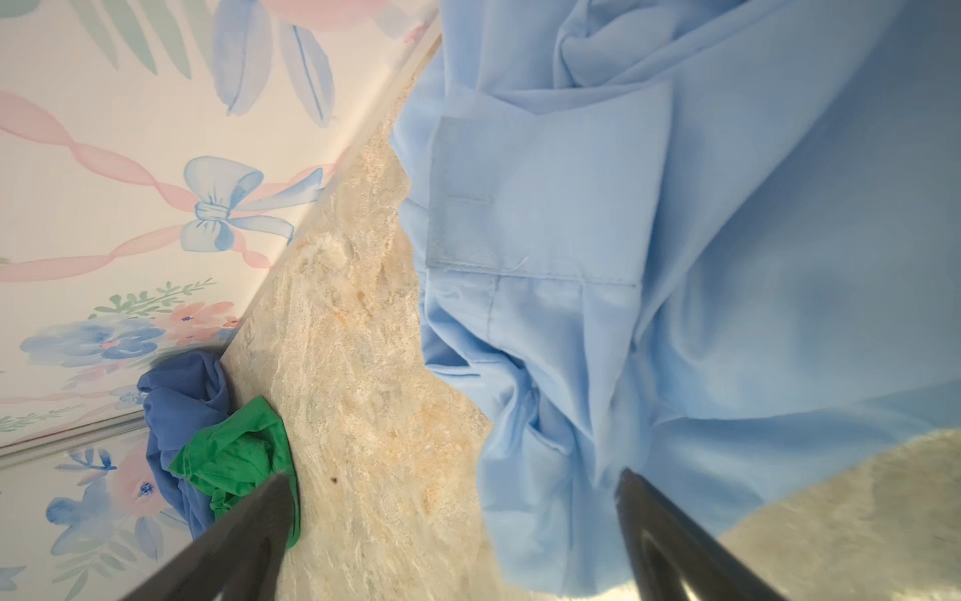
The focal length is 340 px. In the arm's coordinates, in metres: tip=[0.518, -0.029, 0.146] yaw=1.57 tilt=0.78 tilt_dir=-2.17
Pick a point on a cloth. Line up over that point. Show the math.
Cloth: pixel (676, 261)
Spot straight below the gripper: (534, 426)
Gap right in the image ~ 0.045 m
Gap up in the image ~ 0.061 m
Image right, in the arm's axes = (cos(yaw), sin(yaw)) = (cos(1.57), sin(1.57)) = (0.001, 1.000)
Image up, in the arm's axes = (-sin(yaw), cos(yaw)) = (-1.000, 0.001)
Move = gap right * image right + gap up * image up = 0.045 * (0.001, 1.000) + 0.061 * (-1.000, 0.001) = (-0.061, 0.045) m
Target = tip + move = (0.518, -0.029) + (-0.061, 0.045) = (0.457, 0.016) m
Length of the move = sqrt((-0.061)**2 + 0.045**2) = 0.076 m
Lined up to begin with (within 0.02 m)? 0.076 >= 0.02, so no
